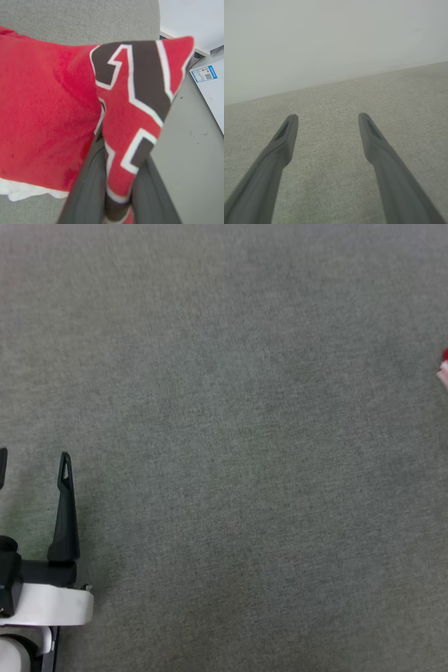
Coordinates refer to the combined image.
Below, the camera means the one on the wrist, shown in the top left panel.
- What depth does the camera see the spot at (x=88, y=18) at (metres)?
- 0.219 m
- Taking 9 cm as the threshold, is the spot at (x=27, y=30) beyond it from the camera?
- yes
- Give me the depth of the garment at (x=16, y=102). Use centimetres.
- 13.0 cm
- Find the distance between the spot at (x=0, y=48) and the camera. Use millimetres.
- 133 mm
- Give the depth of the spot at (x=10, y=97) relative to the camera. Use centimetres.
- 12.9 cm
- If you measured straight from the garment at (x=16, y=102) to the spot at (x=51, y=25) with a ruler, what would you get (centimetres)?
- 12.4 cm
